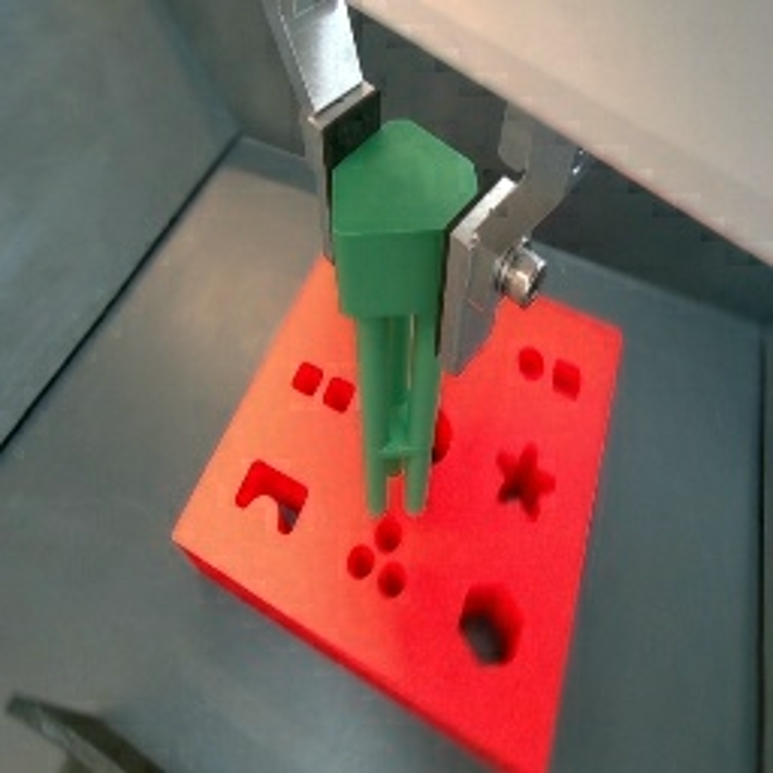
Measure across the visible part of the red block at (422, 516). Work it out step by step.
Actual size ≈ 23.4 cm
Edge pixels: (203, 478), (584, 544)
Apparent size = √((584 − 203)² + (544 − 478)²) = 387 px
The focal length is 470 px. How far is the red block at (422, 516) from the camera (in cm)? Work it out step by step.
Depth = focal length × actual size ÷ apparent size = 470 × 23.4 ÷ 387 = 28.4 cm
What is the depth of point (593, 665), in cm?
29.2
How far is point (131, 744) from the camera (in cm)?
28.1
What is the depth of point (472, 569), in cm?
27.1
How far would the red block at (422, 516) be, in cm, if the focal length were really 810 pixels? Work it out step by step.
Depth = focal length × actual size ÷ apparent size = 810 × 23.4 ÷ 387 = 49.0 cm
